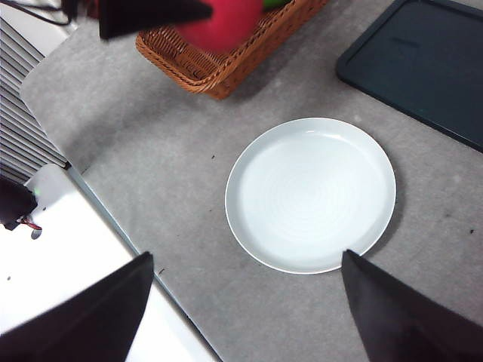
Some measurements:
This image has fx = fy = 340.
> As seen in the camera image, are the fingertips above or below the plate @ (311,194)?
below
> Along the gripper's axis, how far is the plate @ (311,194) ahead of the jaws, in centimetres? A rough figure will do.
25 centimetres
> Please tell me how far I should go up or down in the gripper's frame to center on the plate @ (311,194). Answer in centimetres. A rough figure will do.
down by 8 centimetres
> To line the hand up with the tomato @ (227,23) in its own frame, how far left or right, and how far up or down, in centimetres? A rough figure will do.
left by 2 centimetres / up by 9 centimetres
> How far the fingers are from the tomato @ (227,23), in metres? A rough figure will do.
0.23 metres
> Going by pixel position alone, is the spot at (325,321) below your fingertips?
yes
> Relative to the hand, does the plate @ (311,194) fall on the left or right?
right
